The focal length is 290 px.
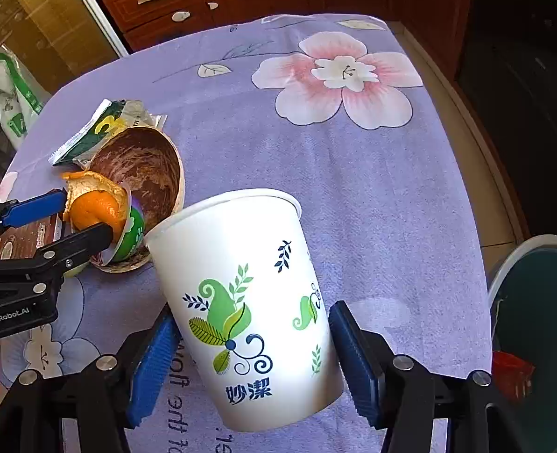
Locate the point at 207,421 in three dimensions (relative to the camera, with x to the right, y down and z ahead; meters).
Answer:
(-0.039, 0.112, 0.134)

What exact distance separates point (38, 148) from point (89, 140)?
152mm

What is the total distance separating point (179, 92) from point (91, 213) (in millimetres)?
173

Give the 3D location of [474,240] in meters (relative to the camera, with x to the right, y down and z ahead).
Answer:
(0.128, 0.008, 0.155)

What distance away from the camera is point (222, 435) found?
0.424 ft

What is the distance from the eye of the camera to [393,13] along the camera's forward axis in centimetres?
93.0

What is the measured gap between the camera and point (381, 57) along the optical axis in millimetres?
245

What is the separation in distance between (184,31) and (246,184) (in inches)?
47.48

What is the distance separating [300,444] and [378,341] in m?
0.089

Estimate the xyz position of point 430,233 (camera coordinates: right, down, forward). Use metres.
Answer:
(0.096, 0.003, 0.163)

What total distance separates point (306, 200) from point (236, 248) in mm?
105

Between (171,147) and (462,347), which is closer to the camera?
(462,347)

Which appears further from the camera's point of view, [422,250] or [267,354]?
[422,250]

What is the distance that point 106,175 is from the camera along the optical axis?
194mm

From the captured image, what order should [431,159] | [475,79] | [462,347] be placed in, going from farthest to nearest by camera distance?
[475,79], [431,159], [462,347]

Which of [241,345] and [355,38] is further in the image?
[355,38]

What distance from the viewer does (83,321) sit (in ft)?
0.565

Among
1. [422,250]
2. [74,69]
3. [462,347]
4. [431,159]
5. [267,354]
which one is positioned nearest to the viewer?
[267,354]

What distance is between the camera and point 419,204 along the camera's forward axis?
0.564 ft

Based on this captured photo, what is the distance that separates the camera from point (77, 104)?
0.323 m

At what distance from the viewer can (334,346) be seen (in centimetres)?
9.8

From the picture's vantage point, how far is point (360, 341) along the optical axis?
0.086 m

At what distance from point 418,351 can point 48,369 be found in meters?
0.272
